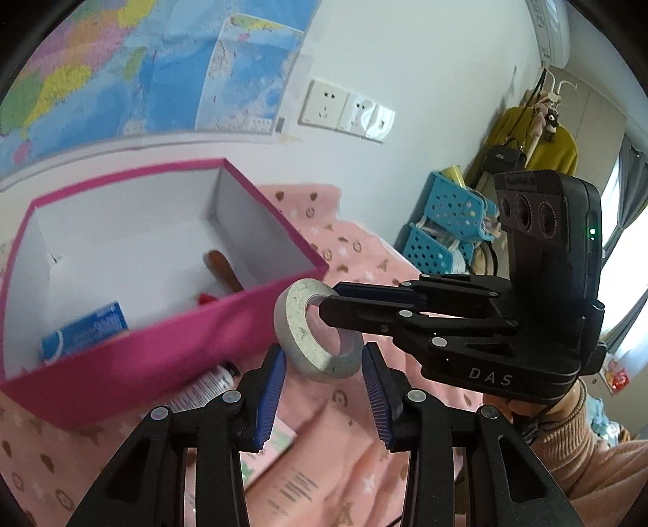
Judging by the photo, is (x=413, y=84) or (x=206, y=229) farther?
(x=413, y=84)

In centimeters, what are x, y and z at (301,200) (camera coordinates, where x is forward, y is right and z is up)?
(45.5, -4.6, 16.1)

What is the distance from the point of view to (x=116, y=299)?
20.8 cm

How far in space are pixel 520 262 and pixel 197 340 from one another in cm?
21.6

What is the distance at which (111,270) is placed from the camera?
0.23 m

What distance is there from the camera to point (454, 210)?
72.5cm

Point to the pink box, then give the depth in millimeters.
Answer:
(162,344), 130 millimeters

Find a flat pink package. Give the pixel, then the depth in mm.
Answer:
(280, 442), 175 mm

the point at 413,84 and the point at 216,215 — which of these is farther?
the point at 413,84

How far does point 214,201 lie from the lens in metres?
0.34

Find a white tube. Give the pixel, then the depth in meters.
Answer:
(205,386), 0.181 meters

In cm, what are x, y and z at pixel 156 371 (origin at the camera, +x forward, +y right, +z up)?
(14.4, -12.3, -6.3)

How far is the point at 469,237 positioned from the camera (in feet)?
2.38

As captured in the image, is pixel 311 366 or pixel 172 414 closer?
pixel 172 414

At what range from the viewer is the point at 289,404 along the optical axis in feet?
0.70

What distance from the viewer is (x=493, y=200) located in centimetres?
91.4

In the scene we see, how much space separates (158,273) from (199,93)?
0.24 m

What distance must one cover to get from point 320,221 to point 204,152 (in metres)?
0.27

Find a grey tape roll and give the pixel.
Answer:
(318, 331)

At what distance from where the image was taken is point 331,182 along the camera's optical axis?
50.6 cm

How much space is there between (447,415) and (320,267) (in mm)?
160
